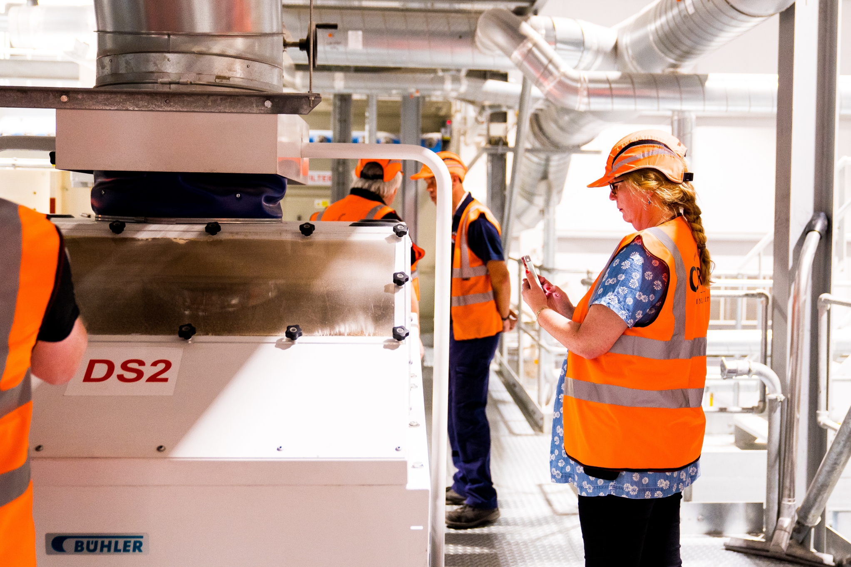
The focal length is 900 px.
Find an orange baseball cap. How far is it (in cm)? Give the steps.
Location: (647, 157)
Opposite edges: (606, 161), (685, 153)
Size in pixels = sqrt((685 - 606)**2 + (161 - 153)**2) = 79 px
Physical size ~ 25.3 cm
Depth = focal length * physical size / size in pixels = 900 * 25.3 / 79 = 288.2 cm
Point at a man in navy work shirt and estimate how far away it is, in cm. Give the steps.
Location: (472, 345)
Opposite edges: (454, 154), (472, 526)
Size in pixels = sqrt((472 - 454)**2 + (526 - 154)**2) = 372 px
Physical size ~ 175.1 cm
Depth = focal length * physical size / size in pixels = 900 * 175.1 / 372 = 423.6 cm
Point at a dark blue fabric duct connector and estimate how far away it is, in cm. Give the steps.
Location: (187, 194)
Opposite edges: (92, 193), (282, 196)
Size in pixels = sqrt((282 - 92)**2 + (196 - 193)**2) = 190 px
Physical size ~ 60.4 cm
Depth = focal length * physical size / size in pixels = 900 * 60.4 / 190 = 286.1 cm
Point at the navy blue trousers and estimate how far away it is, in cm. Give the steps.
Location: (471, 417)
Opposite edges: (468, 341), (475, 506)
Size in pixels = sqrt((475 - 468)**2 + (506 - 341)**2) = 165 px
Physical size ~ 77.7 cm
Depth = focal length * physical size / size in pixels = 900 * 77.7 / 165 = 423.8 cm
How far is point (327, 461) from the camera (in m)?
2.385
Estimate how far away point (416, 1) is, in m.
5.990
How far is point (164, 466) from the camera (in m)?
2.373
